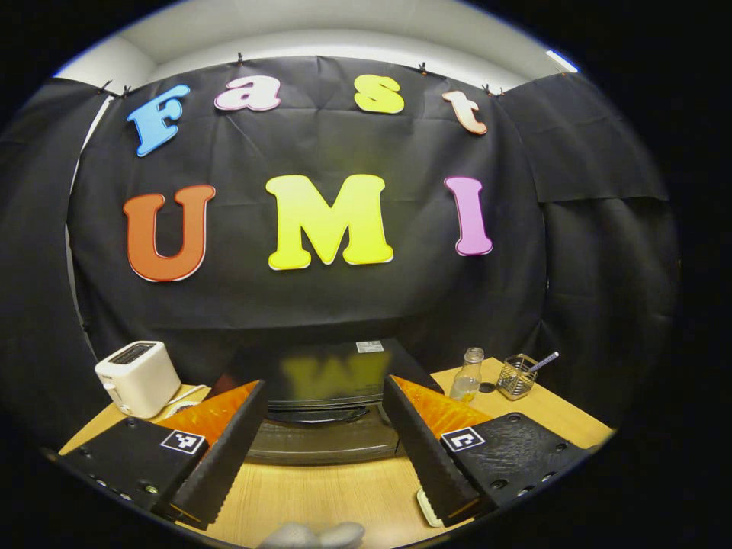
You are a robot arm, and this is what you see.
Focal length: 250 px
Input: Taking 1 m as the threshold, is the point at column 279, row 108 beyond it from the camera? Answer yes or no.
Output: No
Input: Taking 2 m as the threshold, is the point at column 374, row 145 beyond it from the camera? Answer yes or no.
Output: No
Input: Taking 0.43 m as the threshold, is the point at column 265, row 248 beyond it from the camera? Answer yes or no.
Output: Yes
Input: Taking 0.4 m as the threshold, is the point at column 435, row 196 beyond it from the camera? Answer yes or no.
Output: Yes
Input: Taking 0.36 m as the threshold, is the point at column 507, row 197 beyond it from the camera? Answer yes or no.
Output: Yes
